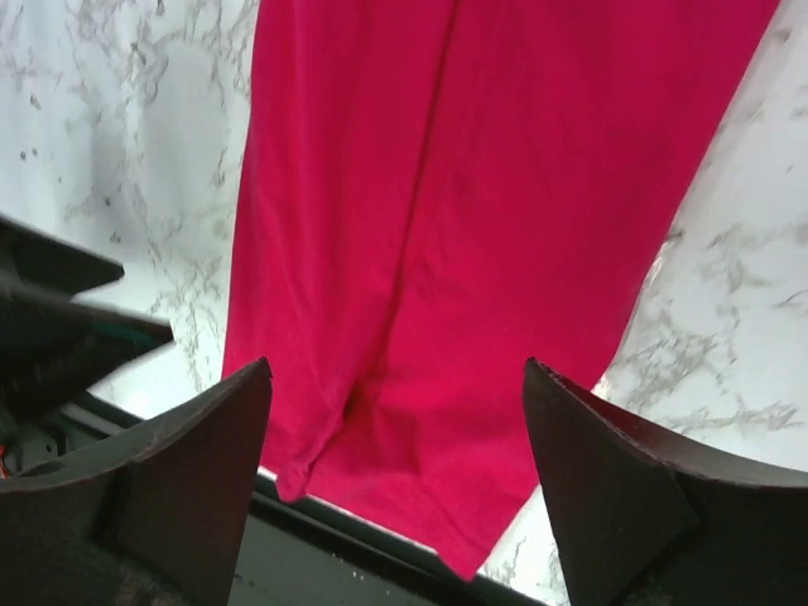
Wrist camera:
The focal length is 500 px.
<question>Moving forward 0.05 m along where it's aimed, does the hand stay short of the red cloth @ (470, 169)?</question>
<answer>yes</answer>
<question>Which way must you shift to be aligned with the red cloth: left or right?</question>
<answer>right</answer>
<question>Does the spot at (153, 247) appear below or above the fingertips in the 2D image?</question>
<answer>above</answer>
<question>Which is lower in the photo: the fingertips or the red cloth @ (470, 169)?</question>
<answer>the fingertips</answer>
